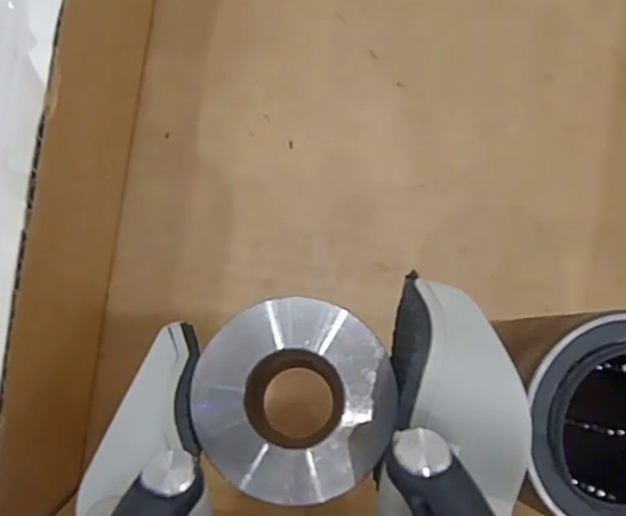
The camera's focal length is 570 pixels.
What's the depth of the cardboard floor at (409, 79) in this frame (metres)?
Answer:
0.197
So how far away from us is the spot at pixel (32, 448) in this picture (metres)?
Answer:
0.130
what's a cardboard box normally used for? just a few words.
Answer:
storing or shipping things
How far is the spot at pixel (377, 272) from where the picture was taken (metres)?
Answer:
0.189
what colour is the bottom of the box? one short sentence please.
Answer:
the bottom of the box is brown.
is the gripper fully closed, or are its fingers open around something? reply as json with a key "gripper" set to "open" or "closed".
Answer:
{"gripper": "open"}
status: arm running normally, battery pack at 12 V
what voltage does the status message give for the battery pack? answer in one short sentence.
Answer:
the battery pack is at 12 V.
